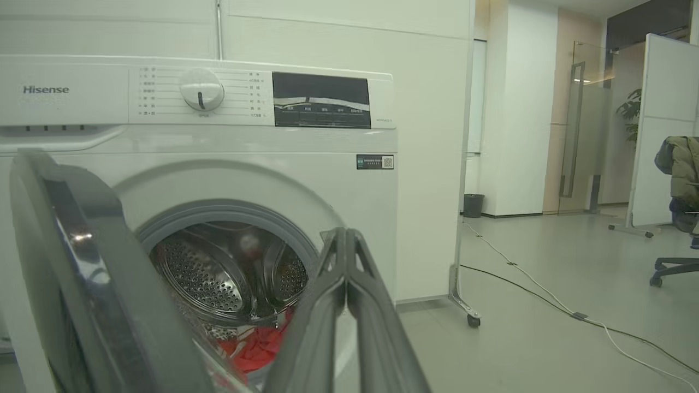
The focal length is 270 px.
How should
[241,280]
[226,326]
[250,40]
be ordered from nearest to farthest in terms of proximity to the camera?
[226,326]
[241,280]
[250,40]

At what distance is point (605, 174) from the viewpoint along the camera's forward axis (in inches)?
117.17

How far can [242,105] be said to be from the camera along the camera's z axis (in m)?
0.37

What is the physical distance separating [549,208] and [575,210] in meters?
0.35

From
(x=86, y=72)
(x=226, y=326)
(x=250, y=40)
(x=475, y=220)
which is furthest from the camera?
(x=475, y=220)

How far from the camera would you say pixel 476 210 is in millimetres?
2855

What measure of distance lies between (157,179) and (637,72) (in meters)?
4.34

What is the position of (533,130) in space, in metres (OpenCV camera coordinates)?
(1.939, -0.659, 2.757)

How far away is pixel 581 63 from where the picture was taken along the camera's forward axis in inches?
107.16

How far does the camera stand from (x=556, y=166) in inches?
113.47

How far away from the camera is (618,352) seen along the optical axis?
2.850 feet

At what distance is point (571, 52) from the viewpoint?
8.789 feet

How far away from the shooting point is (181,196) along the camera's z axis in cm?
36.8

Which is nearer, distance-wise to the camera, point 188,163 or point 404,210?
point 188,163

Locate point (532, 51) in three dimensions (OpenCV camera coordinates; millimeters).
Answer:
(1848, -1431, 2604)

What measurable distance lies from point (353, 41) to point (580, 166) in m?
3.27

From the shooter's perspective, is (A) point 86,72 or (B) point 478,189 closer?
(A) point 86,72

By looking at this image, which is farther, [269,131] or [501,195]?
[501,195]

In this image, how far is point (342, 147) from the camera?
0.40m

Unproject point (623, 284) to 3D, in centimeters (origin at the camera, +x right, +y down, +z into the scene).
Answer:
(145.6, 47.8, 135.3)

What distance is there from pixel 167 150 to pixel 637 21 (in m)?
4.30

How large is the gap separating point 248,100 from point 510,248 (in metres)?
2.11

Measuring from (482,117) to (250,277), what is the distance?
292.3 centimetres
